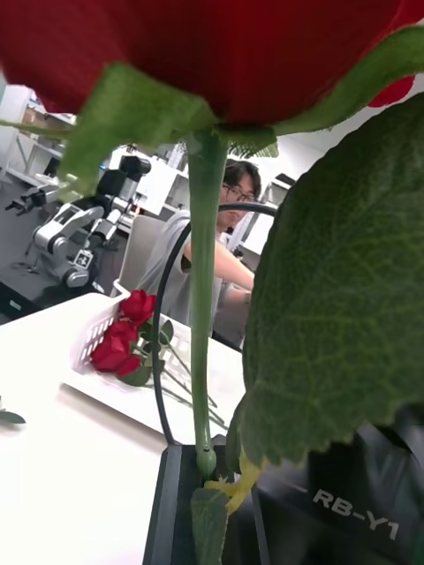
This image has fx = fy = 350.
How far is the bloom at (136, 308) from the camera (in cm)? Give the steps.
True size: about 7.0 cm
Opposite edges: (128, 317), (150, 295)
Size in the image = sqrt((150 - 128)^2 + (317 - 295)^2) = 31 px
Depth = focal length * true size / size in the image = 350 * 7.0 / 31 = 79.0 cm
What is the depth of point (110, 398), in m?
0.574
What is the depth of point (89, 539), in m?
0.380
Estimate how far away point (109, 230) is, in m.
2.104
